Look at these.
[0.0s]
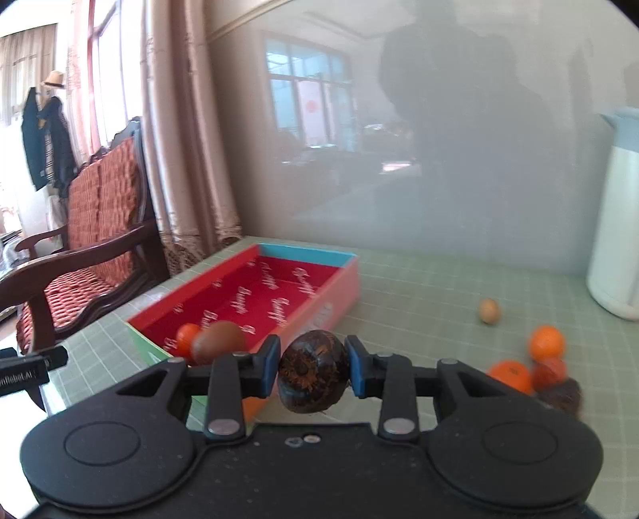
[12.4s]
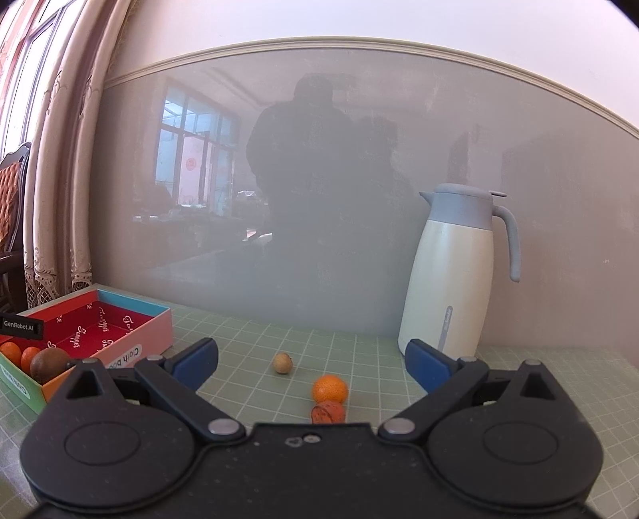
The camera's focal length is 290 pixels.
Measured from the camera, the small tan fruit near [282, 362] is 36 cm away.
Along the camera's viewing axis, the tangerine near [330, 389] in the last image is 29 cm out.
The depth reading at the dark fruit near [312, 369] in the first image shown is 11 cm.
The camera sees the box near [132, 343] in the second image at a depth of 29 cm.
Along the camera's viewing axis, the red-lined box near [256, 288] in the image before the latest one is 44 cm out.
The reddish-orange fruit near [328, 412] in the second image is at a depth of 26 cm.
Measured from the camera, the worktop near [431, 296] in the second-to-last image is 36 cm away.
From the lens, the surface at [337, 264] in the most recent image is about 52 cm away.
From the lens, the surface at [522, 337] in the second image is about 47 cm away.
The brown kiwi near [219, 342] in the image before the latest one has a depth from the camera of 26 cm.
